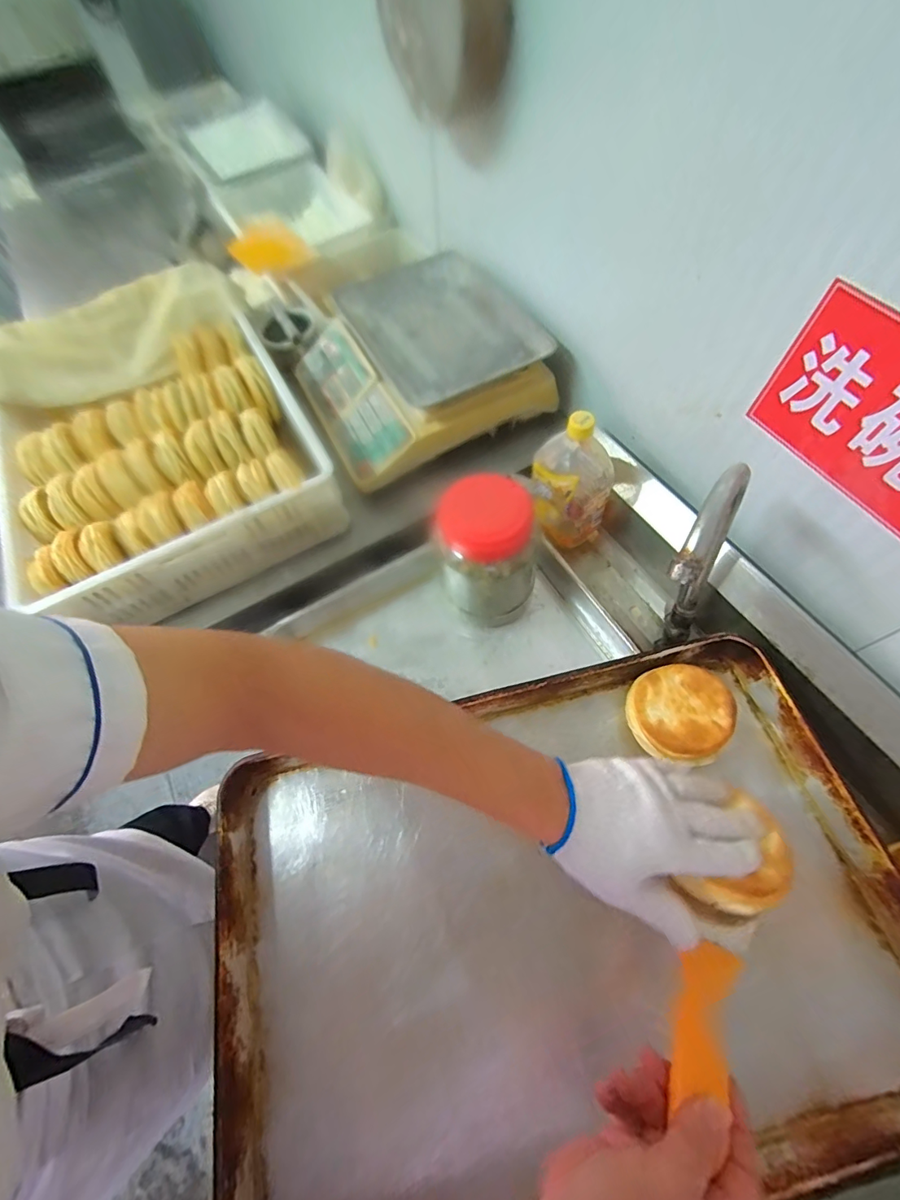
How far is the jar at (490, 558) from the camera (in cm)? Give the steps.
Edge pixels: (483, 472), (483, 627)
True size ~ 19.5 cm
Apparent size = 627 - 472 = 155 px
Focal length ~ 460 px
Depth = focal length * true size / apparent size = 460 * 19.5 / 155 = 57.9 cm
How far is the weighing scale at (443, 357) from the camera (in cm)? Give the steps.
Edge pixels: (313, 412), (533, 316)
True size ~ 40.7 cm
Apparent size = sqrt((533 - 313)**2 + (412 - 316)**2) = 240 px
Depth = focal length * true size / apparent size = 460 * 40.7 / 240 = 78.0 cm
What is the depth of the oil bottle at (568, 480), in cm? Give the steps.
Edge pixels: (567, 418), (589, 543)
True size ~ 16.8 cm
Apparent size = sqrt((589 - 567)**2 + (543 - 418)**2) = 127 px
Depth = focal length * true size / apparent size = 460 * 16.8 / 127 = 60.9 cm
